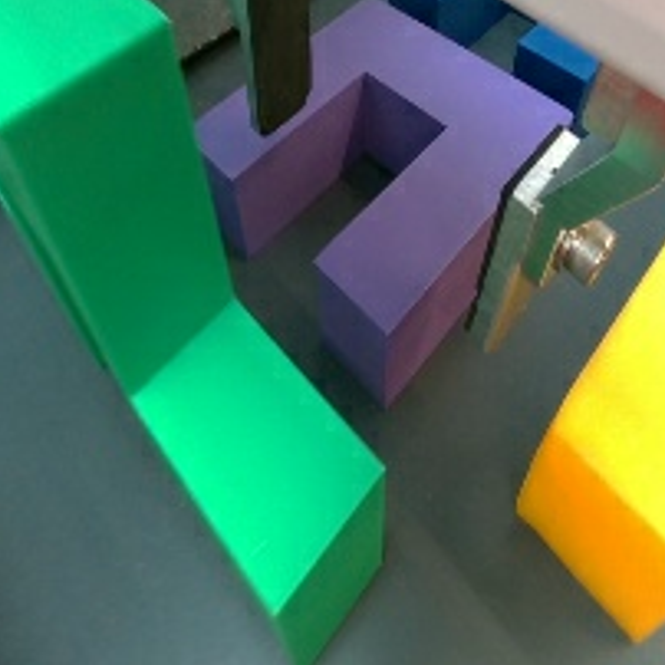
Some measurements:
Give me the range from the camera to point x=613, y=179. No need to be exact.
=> 0.10 m
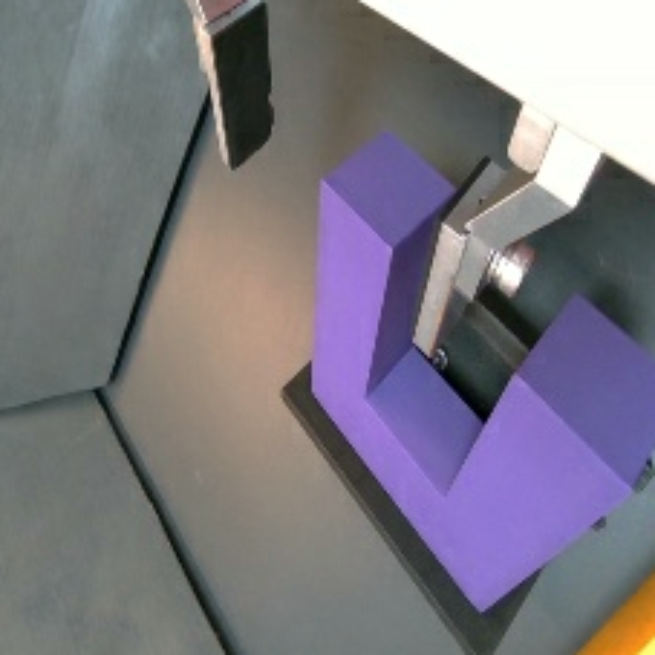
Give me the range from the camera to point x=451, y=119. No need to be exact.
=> 0.21 m
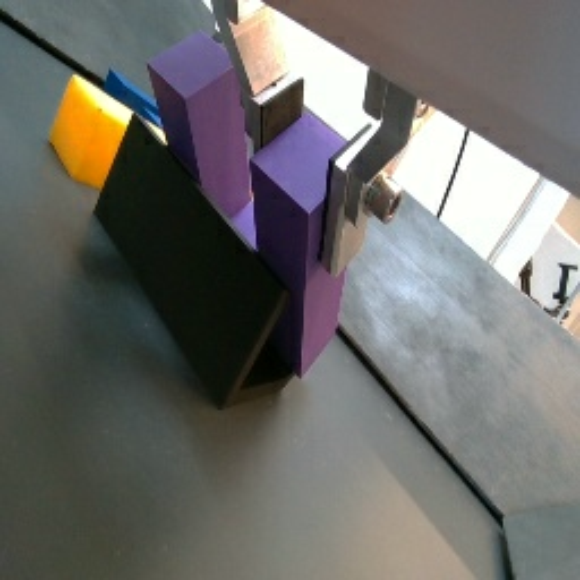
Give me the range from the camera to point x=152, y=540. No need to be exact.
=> 0.09 m
